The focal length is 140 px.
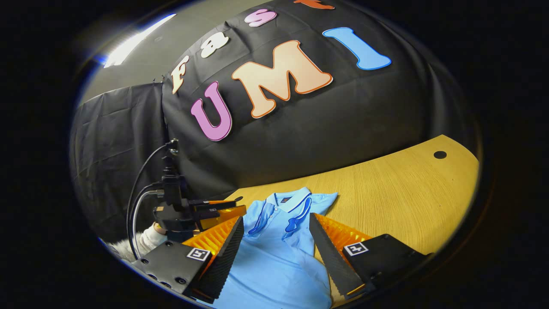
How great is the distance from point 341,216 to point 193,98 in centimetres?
87.7

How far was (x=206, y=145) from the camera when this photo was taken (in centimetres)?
69.3

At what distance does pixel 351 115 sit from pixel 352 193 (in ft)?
0.988

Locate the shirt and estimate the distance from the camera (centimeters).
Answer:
[274, 257], 20.4 centimeters

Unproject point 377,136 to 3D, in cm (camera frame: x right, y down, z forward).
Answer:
(37.7, -9.2, 39.2)

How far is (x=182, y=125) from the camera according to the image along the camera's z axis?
2.291 feet

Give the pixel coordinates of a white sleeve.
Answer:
(148, 237)

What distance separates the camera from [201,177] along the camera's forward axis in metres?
0.788

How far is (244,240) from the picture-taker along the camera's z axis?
294 millimetres

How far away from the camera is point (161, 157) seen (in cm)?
69.5

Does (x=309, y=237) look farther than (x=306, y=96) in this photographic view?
No

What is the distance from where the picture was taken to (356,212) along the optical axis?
0.243 metres

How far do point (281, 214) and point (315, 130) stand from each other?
0.354 m

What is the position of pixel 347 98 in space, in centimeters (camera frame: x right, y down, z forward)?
(25.8, -24.1, 39.0)

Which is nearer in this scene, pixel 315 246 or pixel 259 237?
pixel 315 246

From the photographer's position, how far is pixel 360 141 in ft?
1.410

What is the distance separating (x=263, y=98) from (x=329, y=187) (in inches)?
17.81

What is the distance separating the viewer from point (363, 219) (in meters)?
0.211

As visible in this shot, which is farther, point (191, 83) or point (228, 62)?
point (191, 83)
